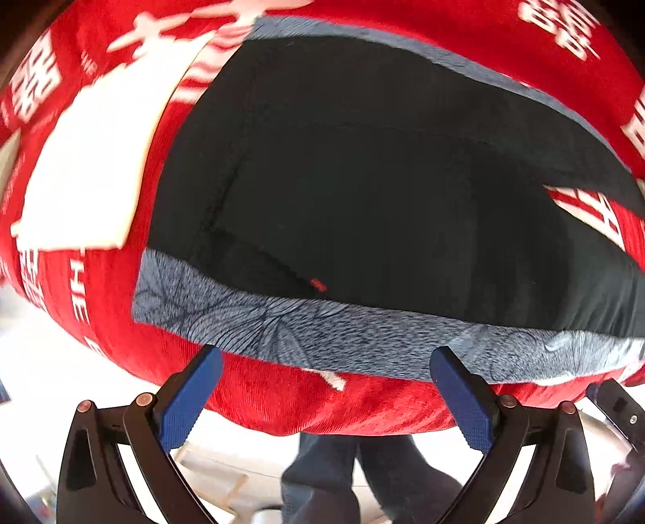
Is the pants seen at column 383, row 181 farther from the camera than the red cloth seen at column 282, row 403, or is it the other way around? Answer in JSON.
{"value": "red cloth"}
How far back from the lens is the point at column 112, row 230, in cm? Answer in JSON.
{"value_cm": 15.6}
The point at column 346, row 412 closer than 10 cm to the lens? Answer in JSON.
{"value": false}
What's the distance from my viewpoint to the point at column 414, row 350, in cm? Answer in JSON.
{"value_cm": 14.7}
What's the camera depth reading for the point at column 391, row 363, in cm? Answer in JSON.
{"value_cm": 14.8}
